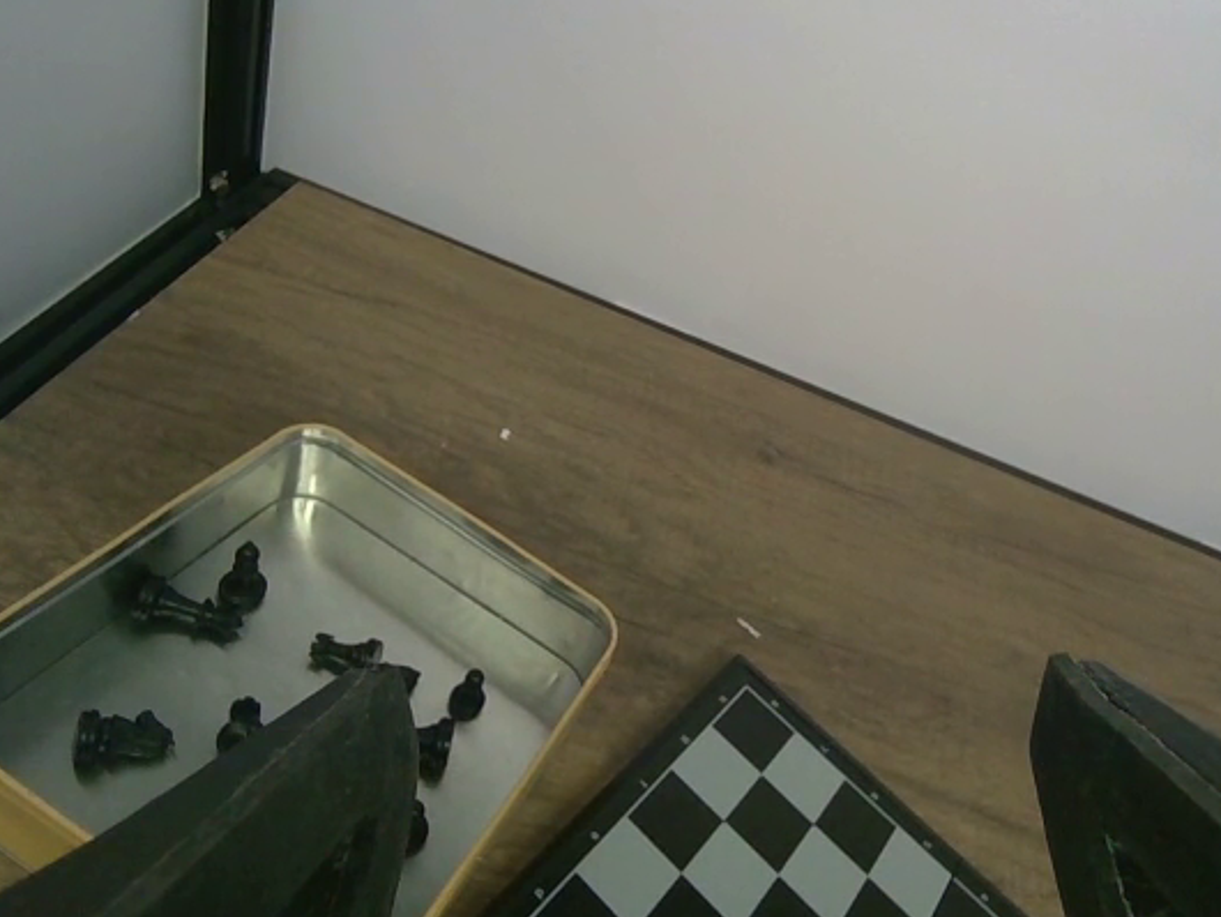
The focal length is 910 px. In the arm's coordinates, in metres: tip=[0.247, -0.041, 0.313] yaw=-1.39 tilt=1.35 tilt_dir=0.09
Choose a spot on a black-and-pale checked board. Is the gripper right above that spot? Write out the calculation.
Black-and-pale checked board: pixel (745, 825)
Going straight down, the gripper lands: below the image
Error right in the image ~ 0.121 m
Error up in the image ~ 0.139 m
Image right, in the arm's axes = (cos(yaw), sin(yaw)) = (cos(-1.39), sin(-1.39)) = (0.180, -0.984)
Image up, in the arm's axes = (-sin(yaw), cos(yaw)) = (0.984, 0.180)
Move = error right * image right + error up * image up = 0.121 * (0.180, -0.984) + 0.139 * (0.984, 0.180) = (0.159, -0.094) m
New position = tip + move = (0.247, -0.041) + (0.159, -0.094) = (0.406, -0.135) m
Length of the move = sqrt(0.159**2 + (-0.094)**2) = 0.185 m
Lined up (within 0.02 m)? 0.185 >= 0.02, so no
